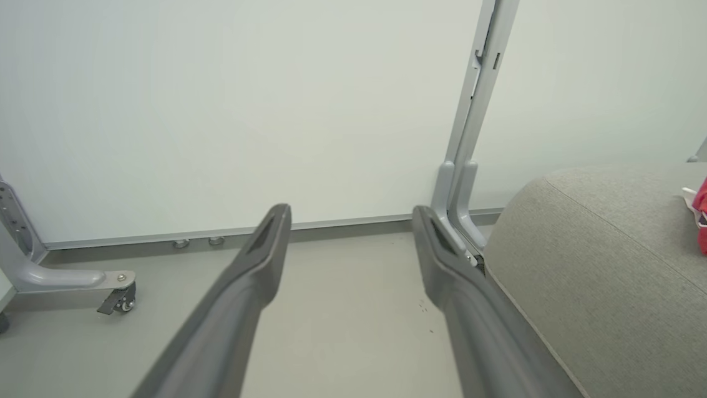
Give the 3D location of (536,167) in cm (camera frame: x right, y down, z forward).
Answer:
(52.5, -9.1, 88.2)

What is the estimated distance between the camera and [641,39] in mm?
746

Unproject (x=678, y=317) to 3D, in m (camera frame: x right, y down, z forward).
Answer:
(0.369, 0.134, 0.336)

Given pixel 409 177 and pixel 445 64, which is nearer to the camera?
pixel 445 64

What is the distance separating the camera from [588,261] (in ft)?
1.435

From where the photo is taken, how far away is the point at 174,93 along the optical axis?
0.549 meters

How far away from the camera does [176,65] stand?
20.71 inches

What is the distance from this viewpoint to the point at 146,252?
753 mm

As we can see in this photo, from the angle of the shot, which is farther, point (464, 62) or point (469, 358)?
point (464, 62)

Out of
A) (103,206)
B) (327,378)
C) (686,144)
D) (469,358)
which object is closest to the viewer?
(469,358)

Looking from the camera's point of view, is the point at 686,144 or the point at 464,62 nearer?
the point at 464,62

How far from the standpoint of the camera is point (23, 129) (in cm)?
50.9

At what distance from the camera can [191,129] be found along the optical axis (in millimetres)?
591

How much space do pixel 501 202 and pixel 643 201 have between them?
474mm

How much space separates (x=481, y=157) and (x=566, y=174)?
28.6cm

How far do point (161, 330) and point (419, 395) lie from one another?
0.503 metres

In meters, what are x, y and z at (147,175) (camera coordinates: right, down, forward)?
(-0.426, -0.050, 0.614)

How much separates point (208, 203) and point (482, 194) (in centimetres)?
72.8

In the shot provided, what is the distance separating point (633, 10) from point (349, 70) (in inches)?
27.54

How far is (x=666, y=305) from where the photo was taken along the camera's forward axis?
35.0 cm

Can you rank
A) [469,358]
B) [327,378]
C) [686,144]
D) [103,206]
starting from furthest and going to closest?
[686,144] > [103,206] > [327,378] > [469,358]

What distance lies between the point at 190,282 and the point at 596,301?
2.485 ft

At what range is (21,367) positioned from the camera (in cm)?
49.1
